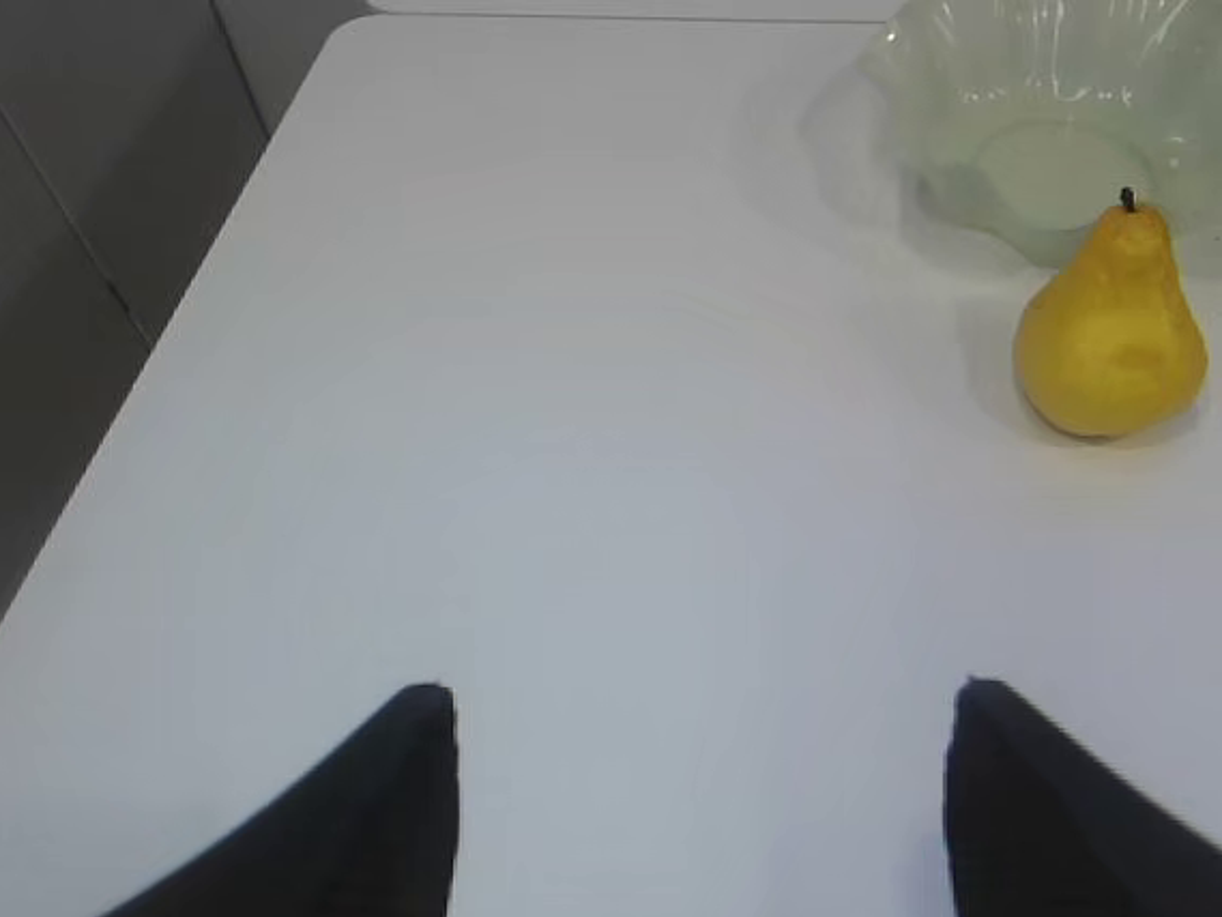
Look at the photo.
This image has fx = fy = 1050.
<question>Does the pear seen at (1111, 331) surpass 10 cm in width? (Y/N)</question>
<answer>N</answer>
